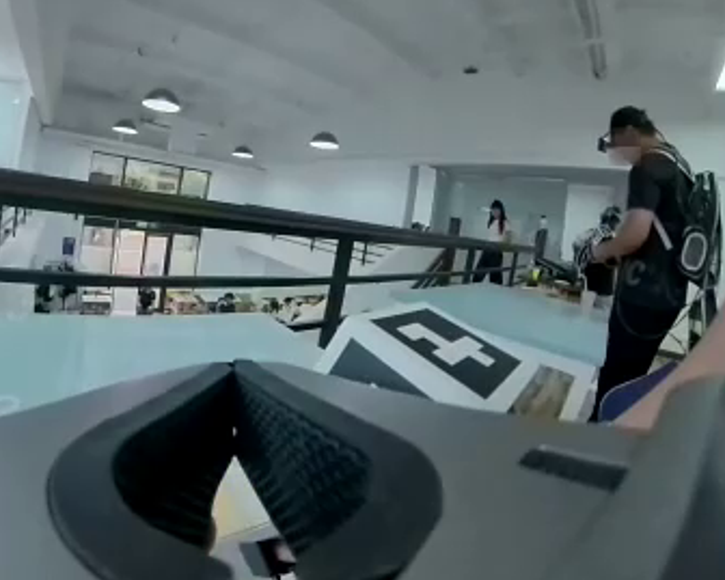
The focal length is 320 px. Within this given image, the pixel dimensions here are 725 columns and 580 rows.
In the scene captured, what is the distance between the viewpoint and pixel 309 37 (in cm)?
339.9

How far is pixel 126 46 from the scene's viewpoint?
281.6 centimetres

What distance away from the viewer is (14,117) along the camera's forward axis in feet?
6.508

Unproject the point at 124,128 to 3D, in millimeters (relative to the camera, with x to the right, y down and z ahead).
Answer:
(-3727, -2567, 3813)

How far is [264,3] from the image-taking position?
2.622 m

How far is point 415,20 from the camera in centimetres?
319.2

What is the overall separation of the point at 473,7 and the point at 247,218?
3868mm

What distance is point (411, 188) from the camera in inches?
230.52

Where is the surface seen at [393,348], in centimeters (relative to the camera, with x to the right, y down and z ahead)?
(1.1, 2.1, 12.4)

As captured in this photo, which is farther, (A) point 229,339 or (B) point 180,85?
(B) point 180,85

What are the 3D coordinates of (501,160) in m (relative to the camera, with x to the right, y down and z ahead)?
(2.159, -1.786, 4.801)

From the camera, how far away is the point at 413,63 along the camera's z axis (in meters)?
4.206

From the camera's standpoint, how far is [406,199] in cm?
587.0

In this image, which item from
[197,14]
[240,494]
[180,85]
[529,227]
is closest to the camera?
[240,494]

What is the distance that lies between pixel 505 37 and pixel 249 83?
387.5 centimetres

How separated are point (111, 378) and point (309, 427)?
42.9 cm

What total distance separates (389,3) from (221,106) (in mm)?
3525

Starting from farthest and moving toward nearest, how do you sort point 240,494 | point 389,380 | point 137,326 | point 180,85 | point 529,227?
point 529,227, point 180,85, point 137,326, point 240,494, point 389,380

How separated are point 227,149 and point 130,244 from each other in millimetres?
2628

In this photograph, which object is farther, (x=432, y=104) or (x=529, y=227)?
(x=529, y=227)

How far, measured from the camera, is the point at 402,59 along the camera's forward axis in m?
4.100

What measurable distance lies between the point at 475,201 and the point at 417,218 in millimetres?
1073

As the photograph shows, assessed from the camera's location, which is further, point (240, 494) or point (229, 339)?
point (229, 339)
